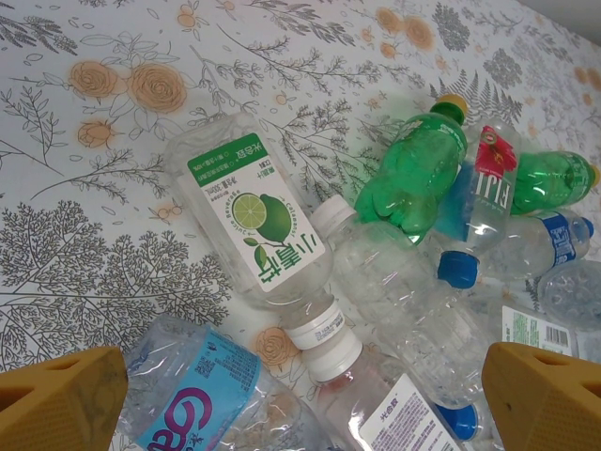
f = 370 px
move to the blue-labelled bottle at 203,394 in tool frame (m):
0.050 left, 0.086 down, 0.062 forward
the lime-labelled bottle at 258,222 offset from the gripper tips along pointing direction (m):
0.142
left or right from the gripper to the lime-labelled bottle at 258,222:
left
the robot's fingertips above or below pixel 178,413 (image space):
above
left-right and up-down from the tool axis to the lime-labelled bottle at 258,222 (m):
0.027 left, 0.026 down
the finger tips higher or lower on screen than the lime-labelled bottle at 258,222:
lower
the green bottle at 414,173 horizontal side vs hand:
right
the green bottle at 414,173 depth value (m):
0.282
